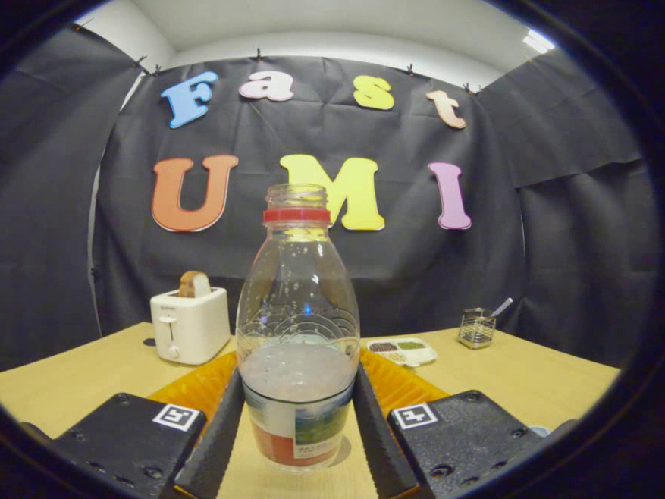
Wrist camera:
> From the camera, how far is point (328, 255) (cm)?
10.7 cm
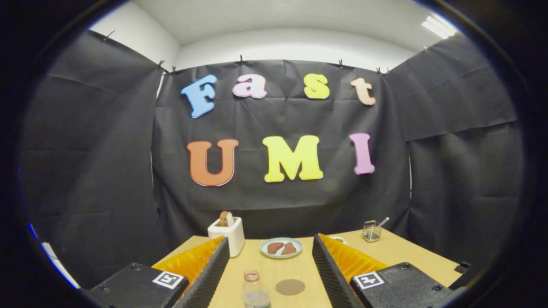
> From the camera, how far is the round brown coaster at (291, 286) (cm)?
38.4 cm
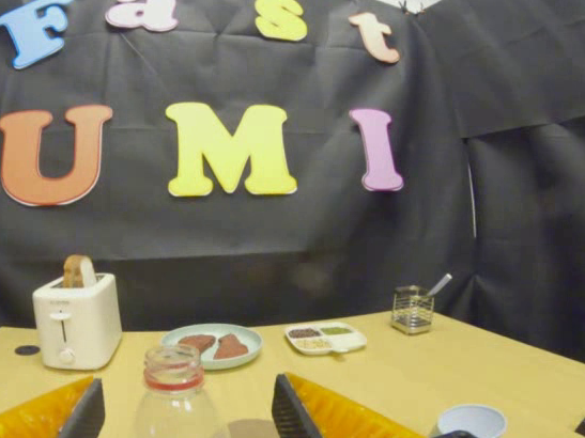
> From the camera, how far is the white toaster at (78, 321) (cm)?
46.0 cm
